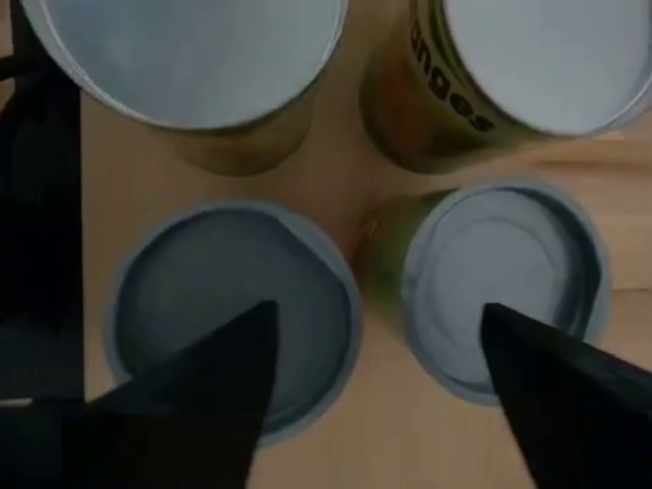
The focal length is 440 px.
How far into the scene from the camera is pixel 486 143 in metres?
0.128

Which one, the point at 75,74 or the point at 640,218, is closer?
the point at 75,74

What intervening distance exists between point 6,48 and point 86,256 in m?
0.122

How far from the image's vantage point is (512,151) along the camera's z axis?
133 millimetres

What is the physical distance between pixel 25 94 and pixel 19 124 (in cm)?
1.3

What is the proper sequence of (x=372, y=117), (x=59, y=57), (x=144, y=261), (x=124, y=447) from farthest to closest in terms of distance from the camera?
(x=372, y=117), (x=144, y=261), (x=59, y=57), (x=124, y=447)

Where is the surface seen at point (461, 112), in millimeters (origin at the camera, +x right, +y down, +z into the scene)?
(37, -36, 119)

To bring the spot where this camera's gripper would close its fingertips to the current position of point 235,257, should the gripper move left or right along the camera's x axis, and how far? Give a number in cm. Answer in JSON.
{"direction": "left", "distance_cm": 3.9}

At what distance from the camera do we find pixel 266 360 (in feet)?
0.311

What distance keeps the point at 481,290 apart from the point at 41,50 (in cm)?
21.1

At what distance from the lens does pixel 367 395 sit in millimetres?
208

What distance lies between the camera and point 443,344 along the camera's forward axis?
12.2 centimetres

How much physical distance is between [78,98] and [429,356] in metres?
0.190

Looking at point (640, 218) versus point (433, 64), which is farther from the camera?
point (640, 218)

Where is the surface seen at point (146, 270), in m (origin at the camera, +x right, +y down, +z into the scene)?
(-0.046, 0.007, 0.116)

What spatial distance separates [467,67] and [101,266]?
165 millimetres

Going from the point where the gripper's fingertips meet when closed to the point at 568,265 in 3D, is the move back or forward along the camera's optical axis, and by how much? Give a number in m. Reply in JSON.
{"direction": "forward", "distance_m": 0.021}

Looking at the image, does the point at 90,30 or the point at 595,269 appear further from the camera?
the point at 595,269

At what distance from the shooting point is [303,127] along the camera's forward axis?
0.519ft

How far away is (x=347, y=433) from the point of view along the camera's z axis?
20.9cm

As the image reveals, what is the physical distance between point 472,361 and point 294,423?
0.176 ft

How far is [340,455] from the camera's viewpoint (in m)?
0.209

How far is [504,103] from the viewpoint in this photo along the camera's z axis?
0.104m

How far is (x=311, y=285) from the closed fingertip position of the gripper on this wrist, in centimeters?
2.3

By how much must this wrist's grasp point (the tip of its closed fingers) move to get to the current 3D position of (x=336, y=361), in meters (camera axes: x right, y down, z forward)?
(-0.012, 0.011, 0.009)

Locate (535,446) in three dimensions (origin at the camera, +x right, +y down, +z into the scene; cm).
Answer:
(4.0, 3.8, 8.1)

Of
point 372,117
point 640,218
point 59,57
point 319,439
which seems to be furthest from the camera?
point 640,218
